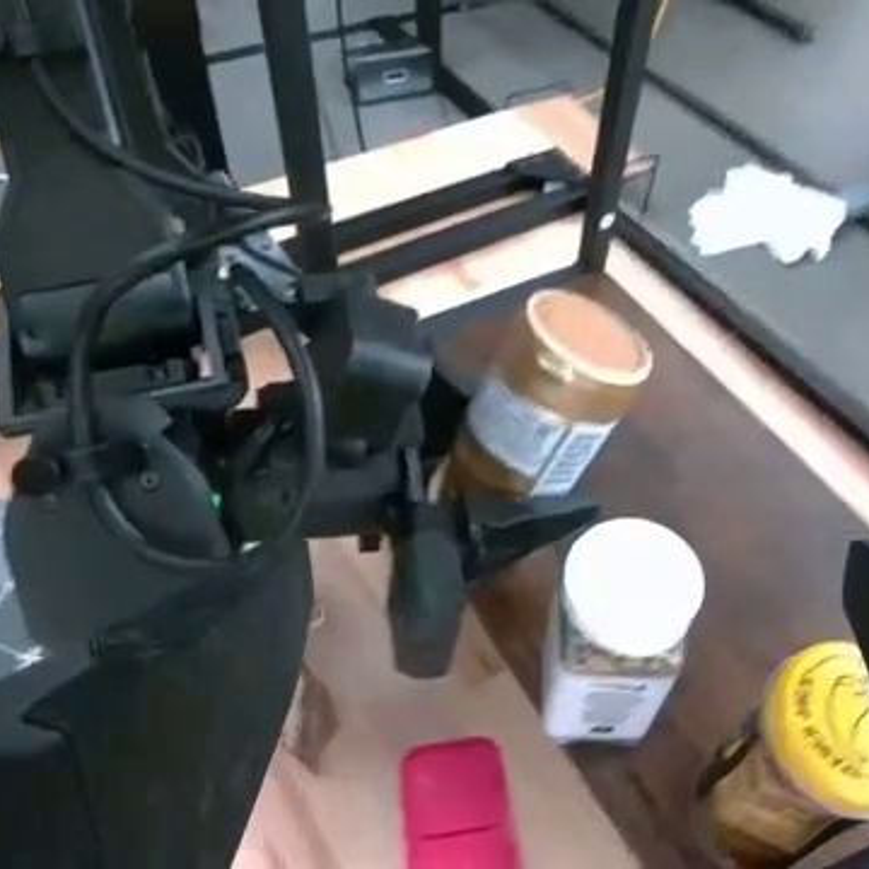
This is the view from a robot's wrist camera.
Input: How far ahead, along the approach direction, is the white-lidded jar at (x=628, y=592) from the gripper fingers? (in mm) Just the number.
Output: 126
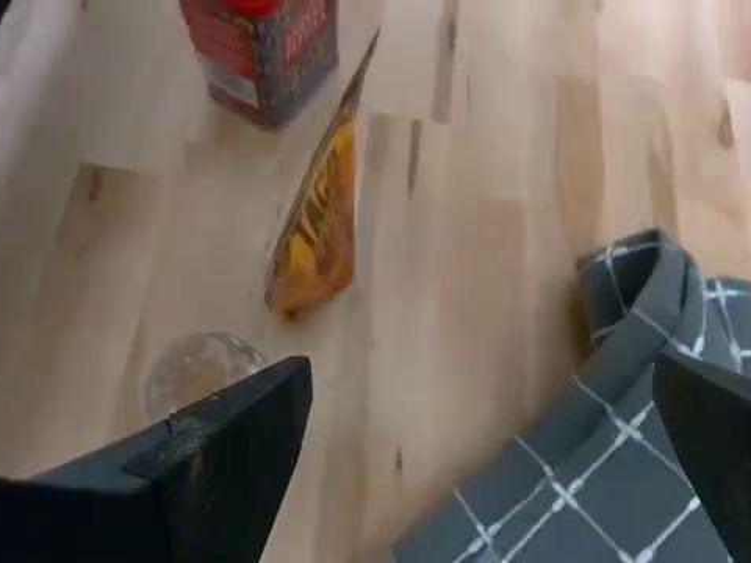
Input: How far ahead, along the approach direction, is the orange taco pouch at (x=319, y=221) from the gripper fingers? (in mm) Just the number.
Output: 74
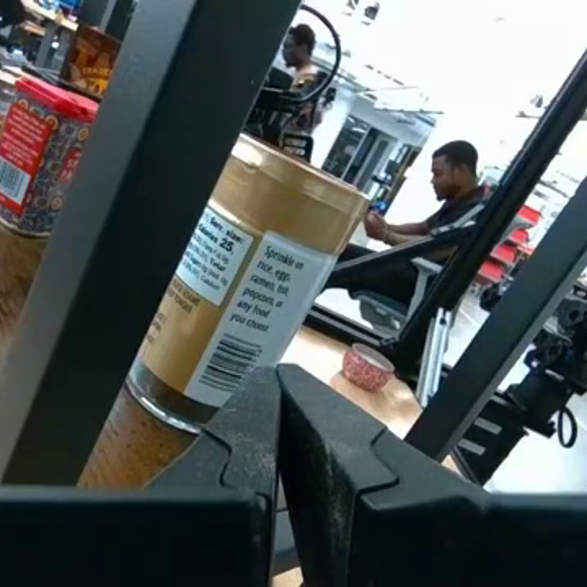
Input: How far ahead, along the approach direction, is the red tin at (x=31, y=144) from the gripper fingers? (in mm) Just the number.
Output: 220
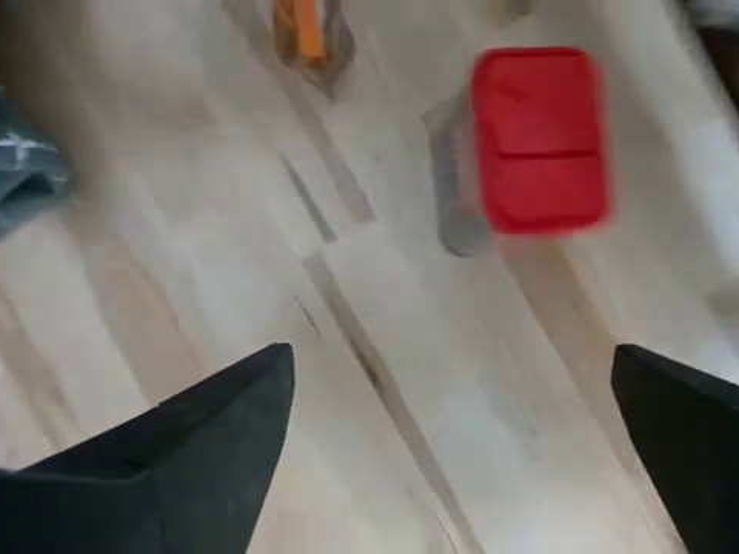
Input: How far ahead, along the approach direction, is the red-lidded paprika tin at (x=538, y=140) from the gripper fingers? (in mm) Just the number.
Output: 79
